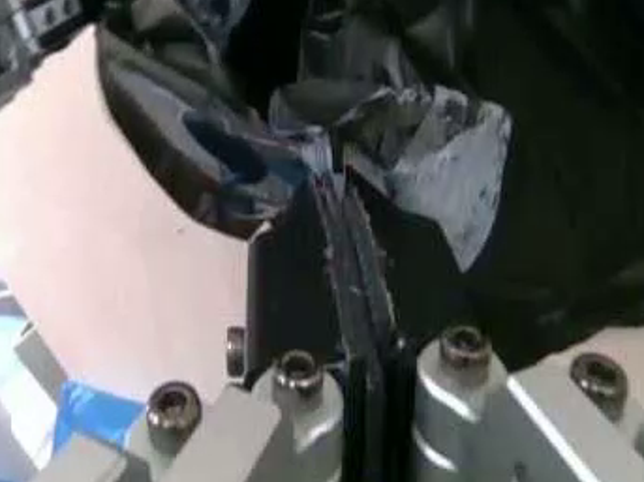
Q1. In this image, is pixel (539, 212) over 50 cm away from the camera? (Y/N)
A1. N

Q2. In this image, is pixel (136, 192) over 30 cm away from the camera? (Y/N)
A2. Y

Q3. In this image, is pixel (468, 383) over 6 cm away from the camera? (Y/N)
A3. Y

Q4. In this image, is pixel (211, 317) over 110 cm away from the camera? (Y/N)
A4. N

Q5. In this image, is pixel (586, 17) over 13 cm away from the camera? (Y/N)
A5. Y

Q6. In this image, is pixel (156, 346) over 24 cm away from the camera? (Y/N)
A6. Y

